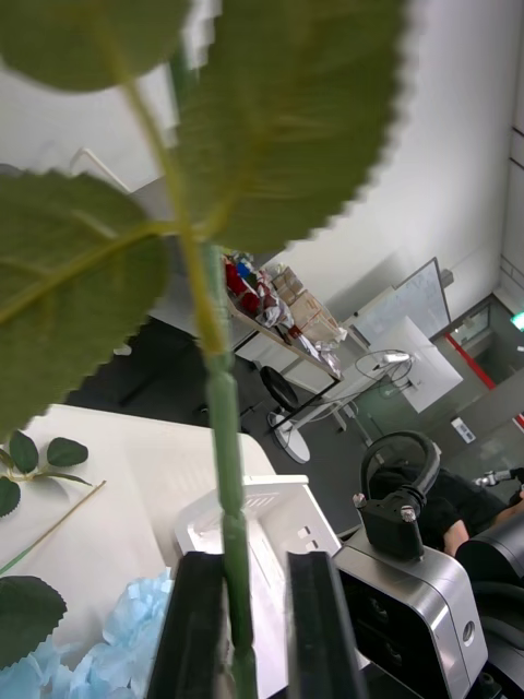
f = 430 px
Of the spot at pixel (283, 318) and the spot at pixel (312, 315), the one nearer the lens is the spot at pixel (283, 318).
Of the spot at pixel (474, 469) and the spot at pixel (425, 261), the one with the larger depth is the spot at pixel (474, 469).
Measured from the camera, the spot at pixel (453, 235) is 13.2 feet away.
